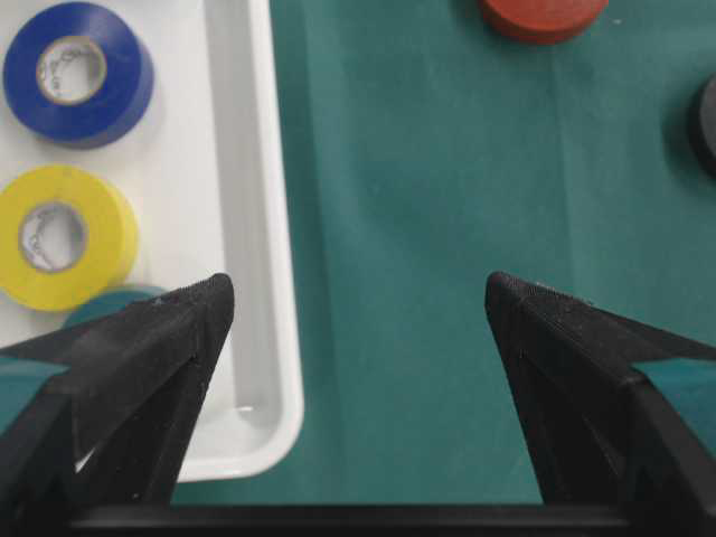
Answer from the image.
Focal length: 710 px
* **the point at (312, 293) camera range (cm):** 38
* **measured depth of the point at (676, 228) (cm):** 37
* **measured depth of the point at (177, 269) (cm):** 38
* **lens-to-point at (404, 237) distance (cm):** 38
